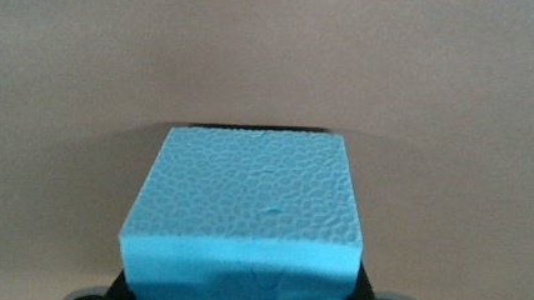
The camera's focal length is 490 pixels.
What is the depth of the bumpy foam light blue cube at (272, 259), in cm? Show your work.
True size ~ 5.8 cm
Edge pixels: (123, 259), (360, 259)
Size in the image = 360 - 123 = 237 px
Depth = focal length * true size / size in the image = 490 * 5.8 / 237 = 12.0 cm
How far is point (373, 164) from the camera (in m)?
0.177
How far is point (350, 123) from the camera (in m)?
0.170
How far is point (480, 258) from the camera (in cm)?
19.4
